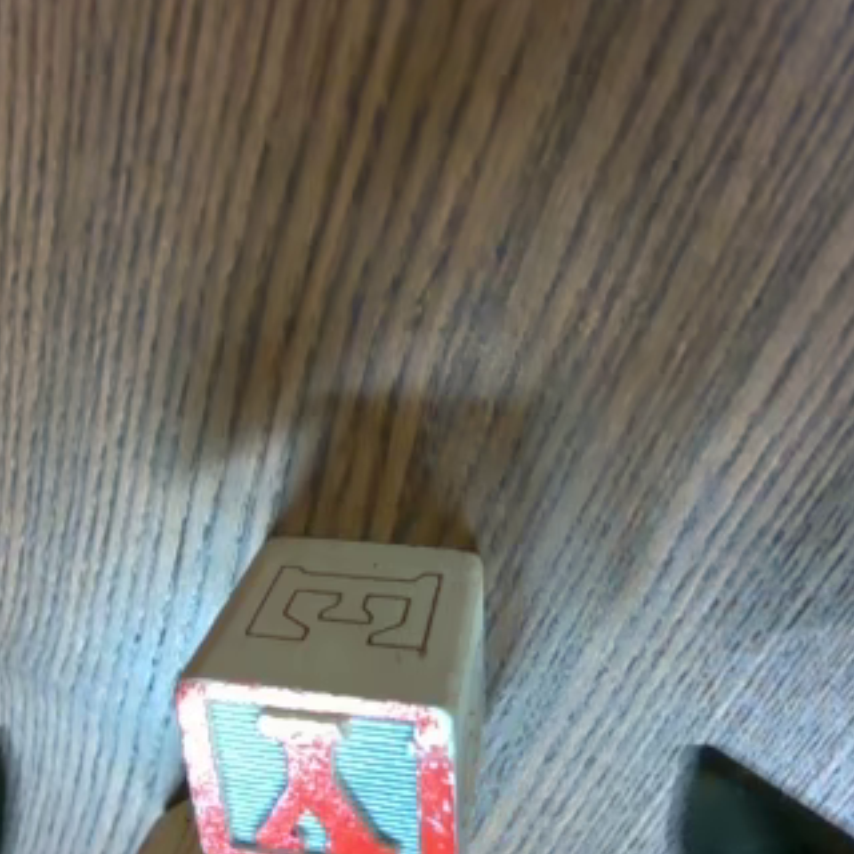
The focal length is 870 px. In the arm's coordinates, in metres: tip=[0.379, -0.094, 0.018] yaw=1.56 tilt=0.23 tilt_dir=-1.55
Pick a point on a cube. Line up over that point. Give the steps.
Cube: pixel (332, 681)
Going straight down, the gripper lands at: (342, 785)
Error right in the image ~ -0.001 m
Error up in the image ~ 0.014 m
Image right, in the arm's axes = (cos(yaw), sin(yaw)) = (cos(1.56), sin(1.56)) = (0.011, 1.000)
Image up, in the arm's axes = (-sin(yaw), cos(yaw)) = (-1.000, 0.011)
Move = error right * image right + error up * image up = -0.001 * (0.011, 1.000) + 0.014 * (-1.000, 0.011) = (-0.014, -0.001) m
Target = tip + move = (0.379, -0.094) + (-0.014, -0.001) = (0.365, -0.095) m
Length of the move = sqrt((-0.014)**2 + (-0.001)**2) = 0.014 m
Lined up before the move (within 0.02 m)? 0.014 < 0.02, so yes
